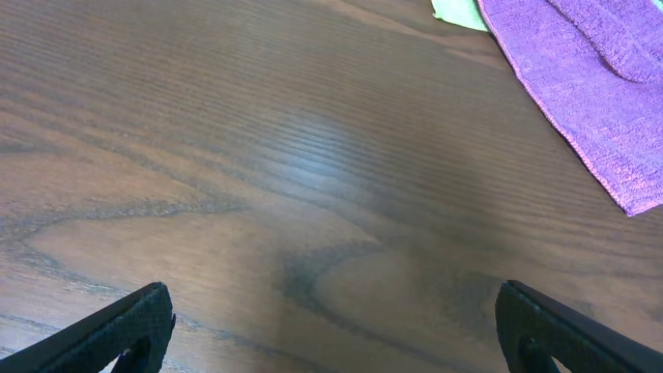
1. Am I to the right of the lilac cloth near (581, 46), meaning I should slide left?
no
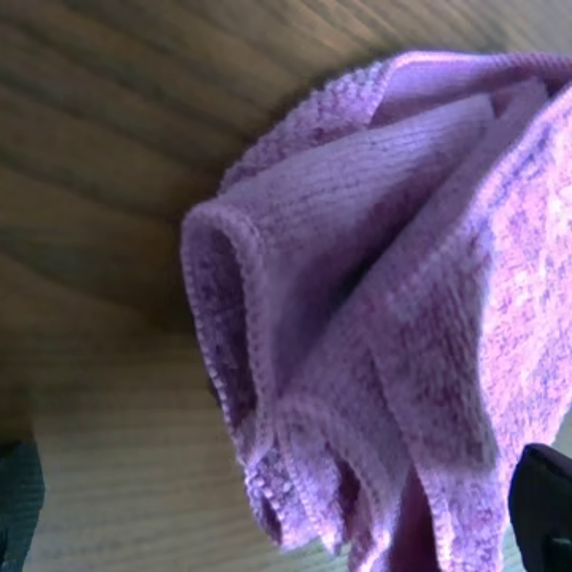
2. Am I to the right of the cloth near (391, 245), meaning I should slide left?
no
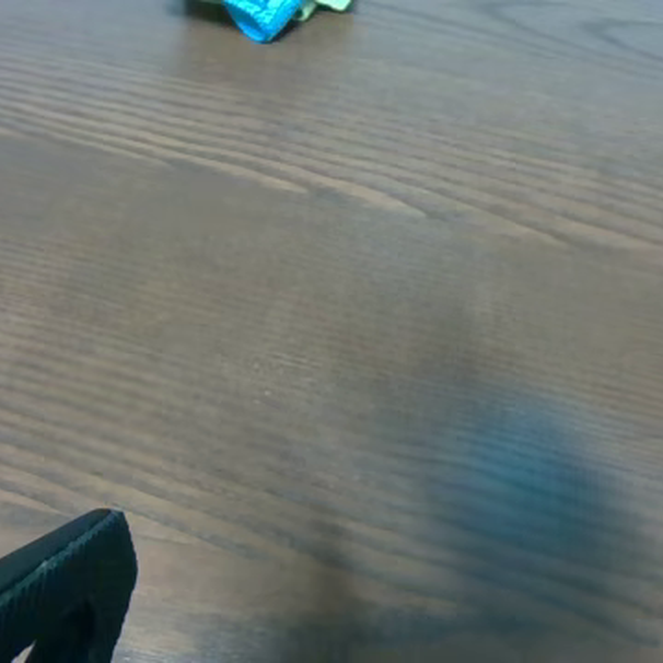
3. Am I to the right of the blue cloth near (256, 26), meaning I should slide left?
yes
